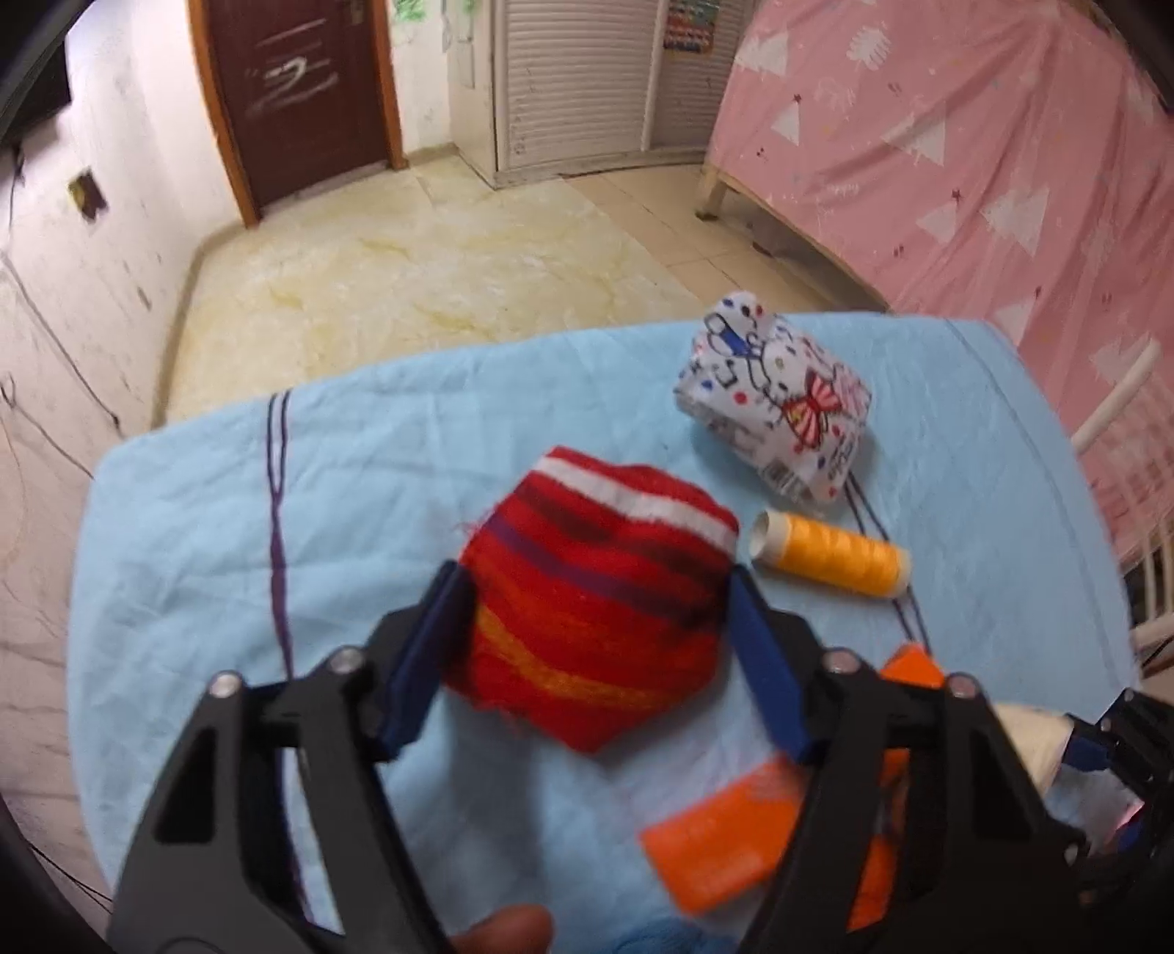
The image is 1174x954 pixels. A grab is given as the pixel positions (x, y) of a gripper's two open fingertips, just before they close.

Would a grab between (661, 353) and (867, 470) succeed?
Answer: Yes

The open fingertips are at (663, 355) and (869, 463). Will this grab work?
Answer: Yes

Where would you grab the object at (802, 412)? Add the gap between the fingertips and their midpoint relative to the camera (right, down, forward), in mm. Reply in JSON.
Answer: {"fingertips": [[662, 349], [869, 470]], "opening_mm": 90, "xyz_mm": [63, -20, 153]}

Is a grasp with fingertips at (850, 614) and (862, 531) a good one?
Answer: Yes

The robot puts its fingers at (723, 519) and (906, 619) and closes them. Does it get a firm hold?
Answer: No

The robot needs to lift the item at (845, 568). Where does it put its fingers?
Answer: [[791, 633], [861, 505]]

